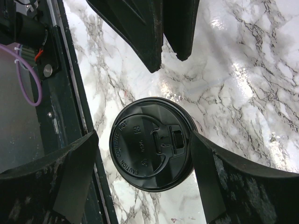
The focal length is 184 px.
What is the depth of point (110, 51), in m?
0.35
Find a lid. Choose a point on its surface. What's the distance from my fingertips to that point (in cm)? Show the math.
Where the fingertips would meet: pixel (143, 137), depth: about 14.9 cm
Lid: pixel (152, 142), depth: about 16.4 cm
Forward = object depth - fingertip depth = 16.4 - 14.9 = 1.5 cm
Right of the fingertips: about 0.7 cm
Down from the fingertips: about 0.7 cm
Distance = sqrt(forward^2 + right^2 + down^2) = sqrt(1.5^2 + 0.7^2 + 0.7^2) = 1.8 cm
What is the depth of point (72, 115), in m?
0.39
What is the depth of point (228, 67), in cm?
25.3
